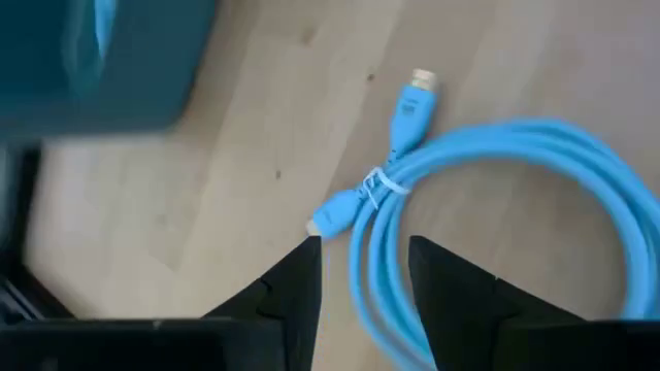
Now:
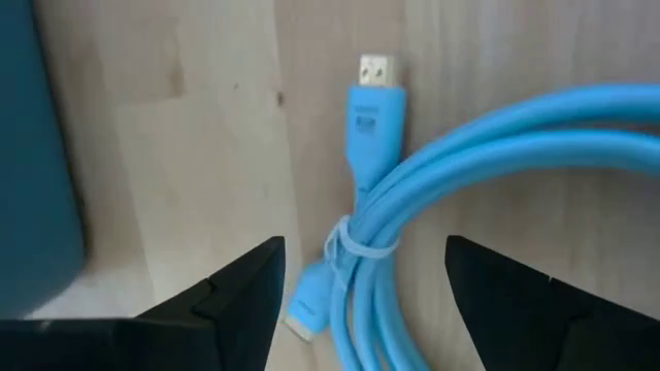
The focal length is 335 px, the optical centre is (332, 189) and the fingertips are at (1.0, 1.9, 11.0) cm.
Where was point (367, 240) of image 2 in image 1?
[398, 181]
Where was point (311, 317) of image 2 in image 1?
[329, 226]
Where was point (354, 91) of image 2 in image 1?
[407, 87]
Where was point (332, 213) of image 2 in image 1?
[369, 160]
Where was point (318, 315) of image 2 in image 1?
[336, 226]
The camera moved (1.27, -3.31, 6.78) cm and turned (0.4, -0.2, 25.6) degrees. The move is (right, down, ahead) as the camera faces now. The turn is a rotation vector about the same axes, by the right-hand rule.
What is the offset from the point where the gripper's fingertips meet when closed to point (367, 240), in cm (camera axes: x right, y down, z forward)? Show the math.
Same point in image 1: (398, 181)
Lens distortion: small
Without the rotation = (398, 181) rotated by (-0.4, 0.2, -25.6) degrees = (390, 155)
Shift in y = 155 − 240 = -85 px
Pixels from centre = 155 − 189 = -34 px
Depth = (focal length × move down − pixels from centre × move ahead) / shift = (335 × (-3.31) − (-34) × 6.78) / (-85) = (-1108.85 − (-230.52)) / (-85) = -878.33 / (-85) = 10.3 cm
Right of the camera = (x − centre x) × depth / focal length = (367 − 332) × 10.3 / 335 = 1.1 cm
Down from the camera = (y − centre y) × depth / focal length = (240 − 189) × 10.3 / 335 = 1.6 cm
Offset = (right, down, depth) − fingertips = (1.1, 1.6, 10.3) − (1.0, 1.9, 11.0) = (0.1, -0.3, -0.7) cm
Between the fingers? yes
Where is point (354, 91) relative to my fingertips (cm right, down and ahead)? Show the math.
Same point in image 1: (407, 87)
Lens distortion: small
Without the rotation = (407, 87) rotated by (-0.4, 0.2, -25.6) degrees = (357, 67)
Shift in y = 67 − 91 = -24 px
Pixels from centre = 67 − 189 = -122 px
Depth = (focal length × move down − pixels from centre × move ahead) / shift = (335 × (-3.31) − (-122) × 6.78) / (-24) = (-1108.85 − (-827.16)) / (-24) = -281.69 / (-24) = 11.7 cm
Right of the camera = (x − centre x) × depth / focal length = (354 − 332) × 11.7 / 335 = 0.8 cm
Down from the camera = (y − centre y) × depth / focal length = (91 − 189) × 11.7 / 335 = -3.4 cm
Offset = (right, down, depth) − fingertips = (0.8, -3.4, 11.7) − (1.0, 1.9, 11.0) = (-0.2, -5.3, 0.7) cm
Between the fingers? no
